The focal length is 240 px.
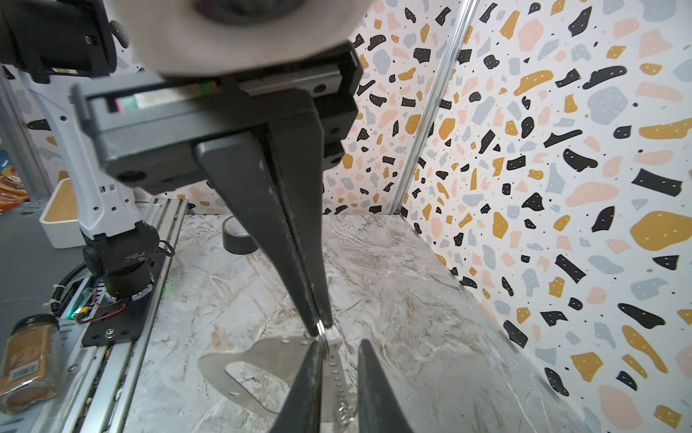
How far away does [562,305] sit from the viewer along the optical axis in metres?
0.501

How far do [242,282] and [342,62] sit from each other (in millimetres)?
512

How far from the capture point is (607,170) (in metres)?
0.443

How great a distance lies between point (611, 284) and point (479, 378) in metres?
0.285

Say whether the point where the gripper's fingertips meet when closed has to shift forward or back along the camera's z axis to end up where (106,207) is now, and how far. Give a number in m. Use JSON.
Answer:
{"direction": "forward", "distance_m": 0.242}

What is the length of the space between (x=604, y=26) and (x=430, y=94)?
1.296 ft

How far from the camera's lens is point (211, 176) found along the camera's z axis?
0.256 feet

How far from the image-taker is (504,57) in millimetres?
608

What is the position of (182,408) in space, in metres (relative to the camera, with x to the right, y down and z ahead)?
(-0.218, 0.250, 0.334)

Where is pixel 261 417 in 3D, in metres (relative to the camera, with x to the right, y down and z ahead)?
(-0.113, 0.271, 0.346)

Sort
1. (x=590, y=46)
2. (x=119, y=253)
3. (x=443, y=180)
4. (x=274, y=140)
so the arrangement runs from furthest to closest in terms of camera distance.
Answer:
1. (x=443, y=180)
2. (x=590, y=46)
3. (x=119, y=253)
4. (x=274, y=140)

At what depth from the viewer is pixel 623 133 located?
0.425 m

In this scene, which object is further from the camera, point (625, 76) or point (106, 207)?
point (625, 76)

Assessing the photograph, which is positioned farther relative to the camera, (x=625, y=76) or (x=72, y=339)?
(x=625, y=76)

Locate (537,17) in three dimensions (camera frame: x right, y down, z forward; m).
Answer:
(0.440, -0.411, 0.543)

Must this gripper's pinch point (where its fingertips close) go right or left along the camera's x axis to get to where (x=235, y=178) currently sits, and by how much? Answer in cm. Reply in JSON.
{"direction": "left", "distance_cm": 3.3}

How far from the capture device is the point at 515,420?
42.3cm

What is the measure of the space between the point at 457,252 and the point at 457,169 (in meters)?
0.234

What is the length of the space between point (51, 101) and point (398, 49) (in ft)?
2.384

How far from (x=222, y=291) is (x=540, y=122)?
0.763 metres

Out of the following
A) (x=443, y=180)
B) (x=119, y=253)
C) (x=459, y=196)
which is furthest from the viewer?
(x=443, y=180)

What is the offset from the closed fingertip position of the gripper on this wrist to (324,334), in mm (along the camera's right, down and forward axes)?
(-5, -5, 4)

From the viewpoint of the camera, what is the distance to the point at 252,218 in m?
0.084

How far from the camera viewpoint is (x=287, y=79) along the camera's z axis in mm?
91

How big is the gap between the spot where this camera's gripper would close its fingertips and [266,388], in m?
0.363

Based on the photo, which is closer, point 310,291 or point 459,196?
point 310,291

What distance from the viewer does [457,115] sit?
73.5 cm
